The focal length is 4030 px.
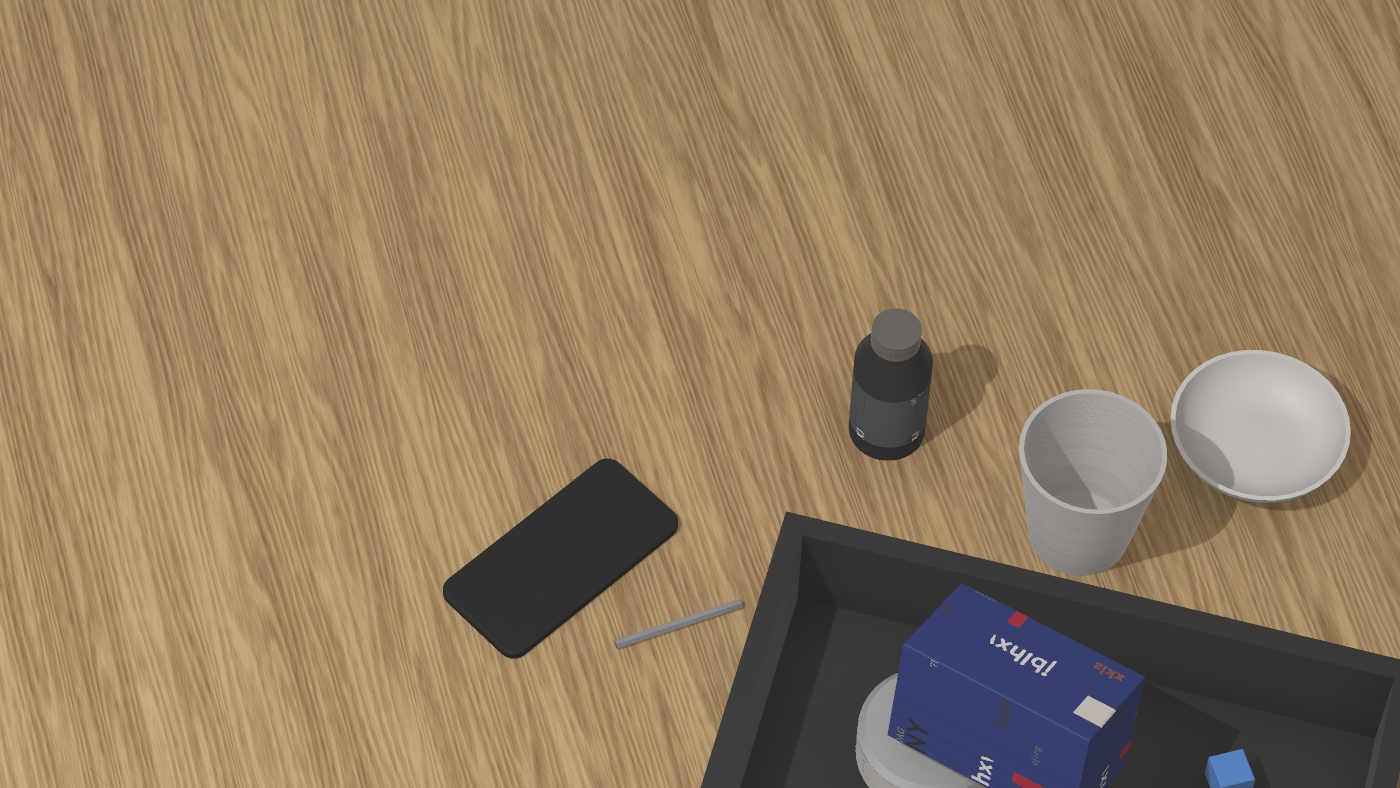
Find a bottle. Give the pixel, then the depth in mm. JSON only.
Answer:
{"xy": [890, 387], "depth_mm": 2425}

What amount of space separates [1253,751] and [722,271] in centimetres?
46.6

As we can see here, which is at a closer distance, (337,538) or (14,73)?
(337,538)

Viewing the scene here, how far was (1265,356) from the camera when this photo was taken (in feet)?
8.225

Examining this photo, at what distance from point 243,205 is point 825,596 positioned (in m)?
0.473

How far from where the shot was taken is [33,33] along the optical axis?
8.744 ft

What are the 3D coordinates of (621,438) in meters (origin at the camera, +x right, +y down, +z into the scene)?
(-0.049, 0.028, 2.496)

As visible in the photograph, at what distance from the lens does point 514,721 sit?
2.385 m

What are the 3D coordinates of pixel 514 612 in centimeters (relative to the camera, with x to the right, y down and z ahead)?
(-11.1, 13.1, 241.6)

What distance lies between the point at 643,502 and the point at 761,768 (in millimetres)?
194

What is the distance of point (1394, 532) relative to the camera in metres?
2.467

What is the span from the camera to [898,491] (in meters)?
2.478

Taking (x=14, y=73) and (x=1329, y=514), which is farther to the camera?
(x=14, y=73)

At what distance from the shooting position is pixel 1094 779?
2.273 metres

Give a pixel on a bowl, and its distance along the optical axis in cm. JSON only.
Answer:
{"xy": [1260, 426], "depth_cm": 250.4}

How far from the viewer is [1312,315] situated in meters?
2.556

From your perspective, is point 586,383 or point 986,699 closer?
point 986,699

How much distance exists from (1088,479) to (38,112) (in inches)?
28.68

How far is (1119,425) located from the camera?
7.948 ft
